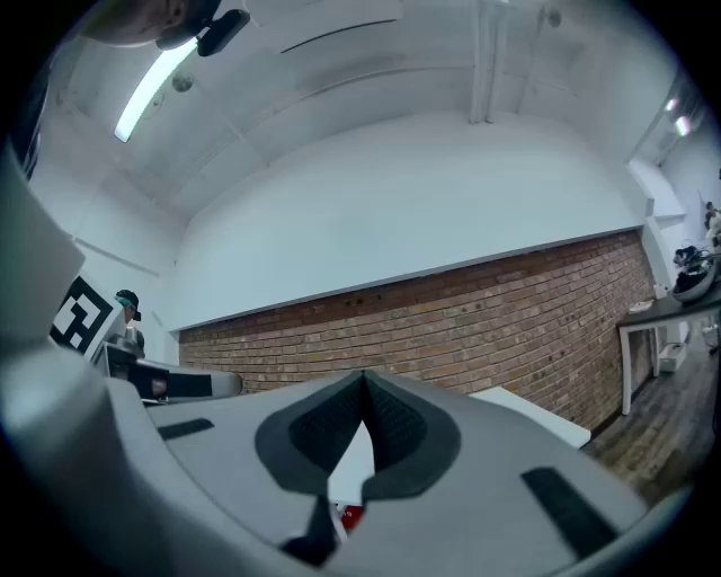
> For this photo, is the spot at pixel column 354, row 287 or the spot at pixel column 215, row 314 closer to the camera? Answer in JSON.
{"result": "spot at pixel column 354, row 287"}
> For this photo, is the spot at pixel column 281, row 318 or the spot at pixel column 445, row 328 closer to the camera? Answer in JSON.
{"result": "spot at pixel column 445, row 328"}
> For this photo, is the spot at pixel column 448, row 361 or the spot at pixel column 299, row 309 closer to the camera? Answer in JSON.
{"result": "spot at pixel column 448, row 361"}
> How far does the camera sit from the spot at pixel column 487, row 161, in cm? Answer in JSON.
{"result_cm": 92.9}
